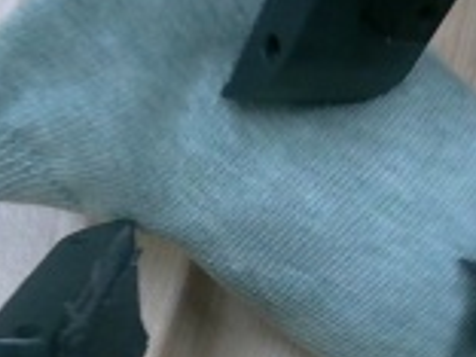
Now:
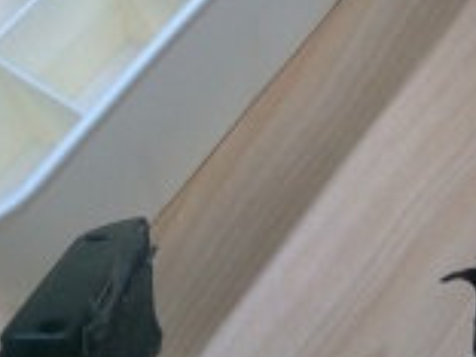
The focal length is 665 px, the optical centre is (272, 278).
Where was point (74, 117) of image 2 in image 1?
out of view
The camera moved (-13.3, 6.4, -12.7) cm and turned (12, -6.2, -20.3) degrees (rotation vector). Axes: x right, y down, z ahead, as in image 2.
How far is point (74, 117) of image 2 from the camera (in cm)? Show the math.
In image 1: out of view, so can't triangulate
Depth by eye ≈ 20.1 cm
